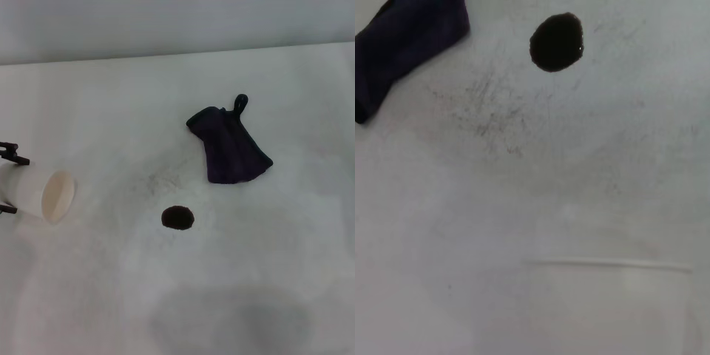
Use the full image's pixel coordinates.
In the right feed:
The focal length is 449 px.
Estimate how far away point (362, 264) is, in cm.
29.2
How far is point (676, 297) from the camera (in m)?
0.20
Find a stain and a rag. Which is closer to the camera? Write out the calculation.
Stain: at (555, 41), depth ≈ 27.8 cm
Rag: at (393, 44), depth ≈ 32.0 cm
Compare the depths: 27.8 < 32.0
Answer: stain
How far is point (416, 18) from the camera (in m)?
0.32
